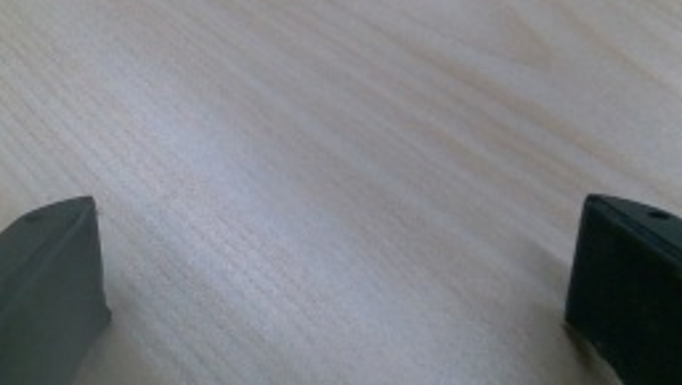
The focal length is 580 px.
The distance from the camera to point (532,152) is 122 mm.
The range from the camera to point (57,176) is 110 mm.
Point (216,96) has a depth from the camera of 122 mm.
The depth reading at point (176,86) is 122 mm.
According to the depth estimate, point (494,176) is 118 mm from the camera.
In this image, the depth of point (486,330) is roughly 103 mm.
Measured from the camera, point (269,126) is 119 mm away.
